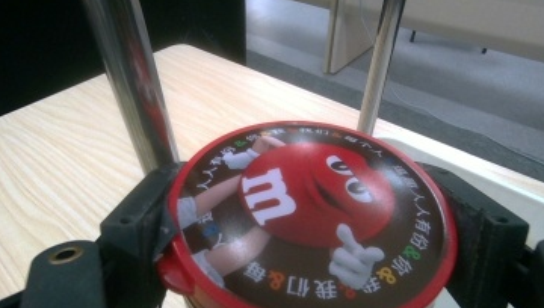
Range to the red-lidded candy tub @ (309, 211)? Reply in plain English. It's 74 millimetres away.
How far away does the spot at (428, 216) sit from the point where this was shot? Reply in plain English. It's roughly 76 millimetres from the lens.
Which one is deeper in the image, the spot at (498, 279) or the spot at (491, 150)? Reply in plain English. The spot at (491, 150), by depth.
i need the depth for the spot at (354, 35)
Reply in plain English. Around 1778 millimetres.
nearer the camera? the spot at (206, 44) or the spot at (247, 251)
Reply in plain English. the spot at (247, 251)
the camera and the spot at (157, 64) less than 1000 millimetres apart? Yes.
